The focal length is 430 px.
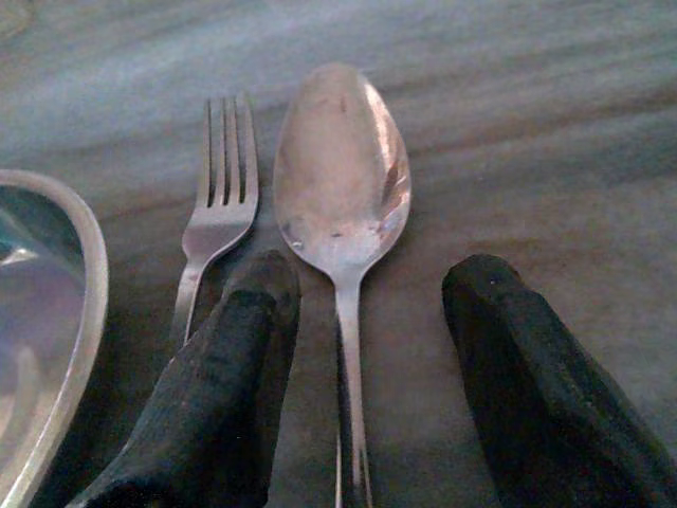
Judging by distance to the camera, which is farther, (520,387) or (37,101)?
(37,101)

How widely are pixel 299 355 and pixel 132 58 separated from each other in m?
0.178

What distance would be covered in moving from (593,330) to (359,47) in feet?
0.427

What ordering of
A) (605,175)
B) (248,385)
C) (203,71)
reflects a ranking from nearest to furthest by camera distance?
(248,385) < (605,175) < (203,71)

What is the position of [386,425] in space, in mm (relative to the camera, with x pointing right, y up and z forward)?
(10, -36, 87)

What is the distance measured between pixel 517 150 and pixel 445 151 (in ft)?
0.065

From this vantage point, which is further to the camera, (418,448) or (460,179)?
(460,179)

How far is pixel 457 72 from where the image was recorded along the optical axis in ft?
0.464

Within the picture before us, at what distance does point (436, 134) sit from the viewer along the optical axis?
0.417 ft

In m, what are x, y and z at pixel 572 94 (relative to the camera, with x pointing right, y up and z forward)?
(0.071, 0.047, 0.125)

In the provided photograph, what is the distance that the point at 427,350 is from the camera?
93 millimetres

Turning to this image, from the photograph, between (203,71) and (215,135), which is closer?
(215,135)

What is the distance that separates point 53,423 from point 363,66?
0.140m

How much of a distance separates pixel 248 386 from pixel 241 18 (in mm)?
191

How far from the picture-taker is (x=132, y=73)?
7.57 inches

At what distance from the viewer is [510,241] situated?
4.08 inches

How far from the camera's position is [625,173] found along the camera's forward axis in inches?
4.22

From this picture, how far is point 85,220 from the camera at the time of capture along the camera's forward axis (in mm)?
105

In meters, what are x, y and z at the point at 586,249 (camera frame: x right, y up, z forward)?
(0.059, 0.000, 0.098)

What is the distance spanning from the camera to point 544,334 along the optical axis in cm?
6.8

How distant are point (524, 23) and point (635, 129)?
60 mm

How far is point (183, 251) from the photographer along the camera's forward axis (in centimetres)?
12.2

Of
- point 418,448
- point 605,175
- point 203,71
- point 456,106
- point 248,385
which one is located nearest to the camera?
point 248,385
